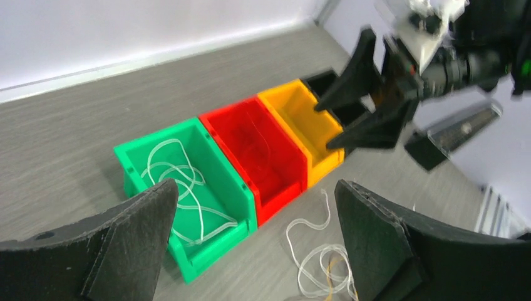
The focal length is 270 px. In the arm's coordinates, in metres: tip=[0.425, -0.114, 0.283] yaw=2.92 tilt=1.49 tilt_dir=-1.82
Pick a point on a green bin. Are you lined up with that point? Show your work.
Green bin: pixel (223, 195)
Going straight down, the gripper lands at: (190, 266)
Gap right in the picture ≈ 0.036 m
Gap up in the picture ≈ 0.108 m
Picture right, in the arm's axes = (cos(yaw), sin(yaw)) = (cos(2.92), sin(2.92)) = (-0.976, 0.220)
Picture up, in the arm's axes = (-sin(yaw), cos(yaw)) = (-0.220, -0.976)
Move = gap right * picture right + gap up * picture up = 0.036 * (-0.976, 0.220) + 0.108 * (-0.220, -0.976) = (-0.059, -0.097) m
New position = tip + move = (0.425, -0.114) + (-0.059, -0.097) = (0.366, -0.211) m
Distance to move = sqrt((-0.059)^2 + (-0.097)^2) = 0.114 m
Lined up (within 0.02 m)? 0.114 >= 0.02, so no
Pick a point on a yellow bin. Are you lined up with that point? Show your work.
Yellow bin: pixel (310, 126)
Going straight down, the gripper lands at: (190, 266)
Gap right in the picture ≈ 0.201 m
Gap up in the picture ≈ 0.288 m
Picture right, in the arm's axes = (cos(yaw), sin(yaw)) = (cos(2.92), sin(2.92)) = (-0.976, 0.220)
Picture up, in the arm's axes = (-sin(yaw), cos(yaw)) = (-0.220, -0.976)
Move = gap right * picture right + gap up * picture up = 0.201 * (-0.976, 0.220) + 0.288 * (-0.220, -0.976) = (-0.260, -0.237) m
New position = tip + move = (0.425, -0.114) + (-0.260, -0.237) = (0.165, -0.351) m
Distance to move = sqrt((-0.260)^2 + (-0.237)^2) = 0.352 m
Lined up (within 0.02 m)? 0.352 >= 0.02, so no
